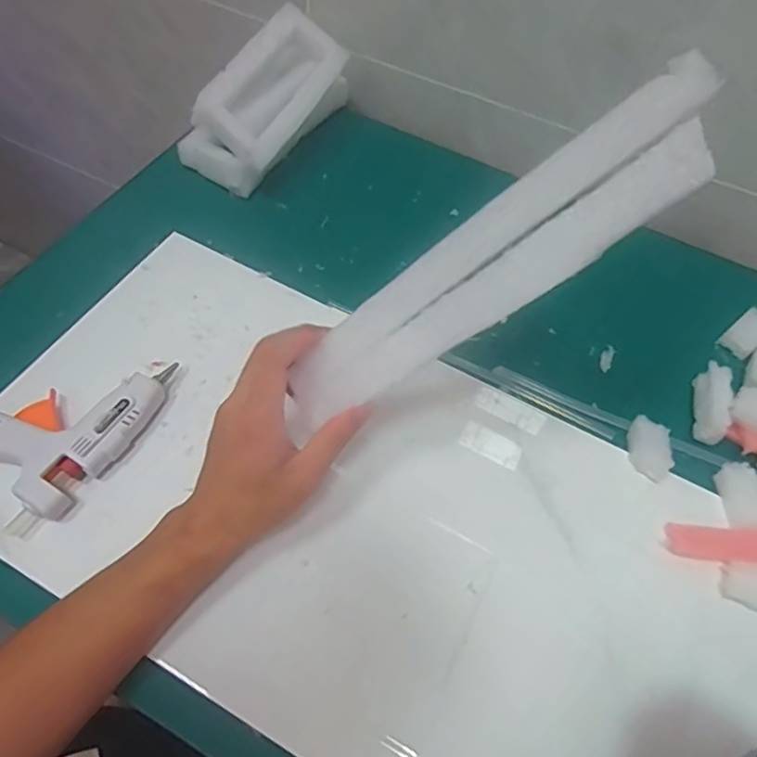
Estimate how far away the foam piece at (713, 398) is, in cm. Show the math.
Edges: (713, 360), (713, 445)
Real size ≈ 6.9 cm
Size in pixels = 445 - 360 = 85 px
Focal length ≈ 600 px
Depth = focal length * real size / size in pixels = 600 * 6.9 / 85 = 48.7 cm
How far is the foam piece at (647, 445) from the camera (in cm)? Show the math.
Edges: (643, 415), (654, 482)
Real size ≈ 5.3 cm
Size in pixels = sqrt((654 - 643)^2 + (482 - 415)^2) = 68 px
Depth = focal length * real size / size in pixels = 600 * 5.3 / 68 = 46.8 cm
